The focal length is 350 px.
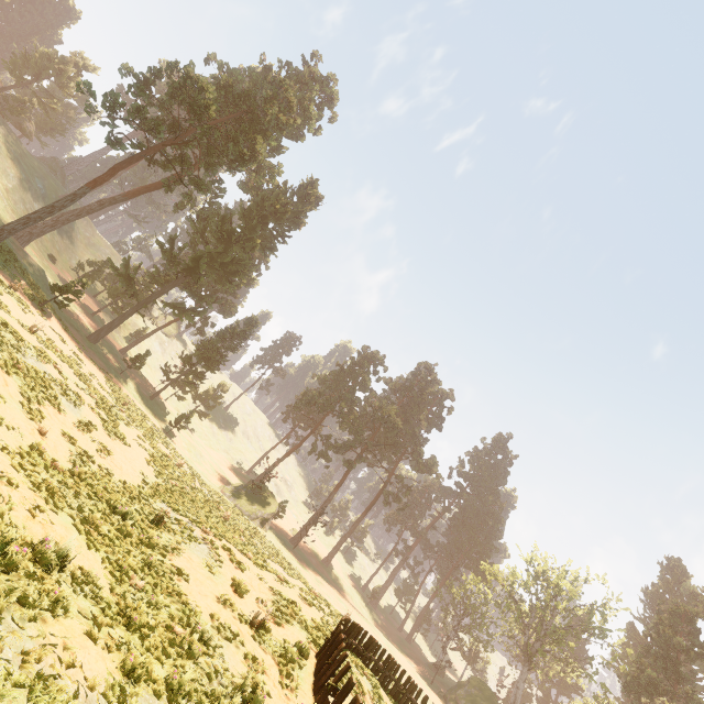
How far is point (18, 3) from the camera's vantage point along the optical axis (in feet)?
235

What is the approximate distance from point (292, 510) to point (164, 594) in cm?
6644

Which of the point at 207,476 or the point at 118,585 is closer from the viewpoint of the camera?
the point at 118,585

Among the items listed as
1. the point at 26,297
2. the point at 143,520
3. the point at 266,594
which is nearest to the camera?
the point at 143,520

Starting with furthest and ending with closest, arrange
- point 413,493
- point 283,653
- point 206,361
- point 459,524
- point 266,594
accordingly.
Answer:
point 413,493
point 459,524
point 206,361
point 266,594
point 283,653

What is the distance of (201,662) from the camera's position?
772cm

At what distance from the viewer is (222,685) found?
750cm

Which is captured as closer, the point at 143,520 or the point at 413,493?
the point at 143,520

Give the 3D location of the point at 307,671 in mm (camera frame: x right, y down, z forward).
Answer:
(-1354, 9709, 10695)

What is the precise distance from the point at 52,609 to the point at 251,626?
719cm

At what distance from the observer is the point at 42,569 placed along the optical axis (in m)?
6.34

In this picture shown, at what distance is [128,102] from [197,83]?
7126 cm

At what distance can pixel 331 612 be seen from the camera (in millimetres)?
20109

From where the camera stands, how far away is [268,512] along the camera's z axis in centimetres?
3891

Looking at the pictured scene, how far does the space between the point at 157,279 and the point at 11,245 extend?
40.7ft

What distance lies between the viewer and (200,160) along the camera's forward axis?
33.8 metres

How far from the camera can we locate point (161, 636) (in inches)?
294

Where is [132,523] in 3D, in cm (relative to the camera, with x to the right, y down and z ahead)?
(-723, 563, 1159)

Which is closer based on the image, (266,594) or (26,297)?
(266,594)

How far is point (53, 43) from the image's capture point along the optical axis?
77812 mm

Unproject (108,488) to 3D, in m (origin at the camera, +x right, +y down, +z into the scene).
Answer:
(-9.08, 5.11, 13.12)

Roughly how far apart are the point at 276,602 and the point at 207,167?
3535 cm

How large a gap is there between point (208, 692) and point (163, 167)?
132 ft
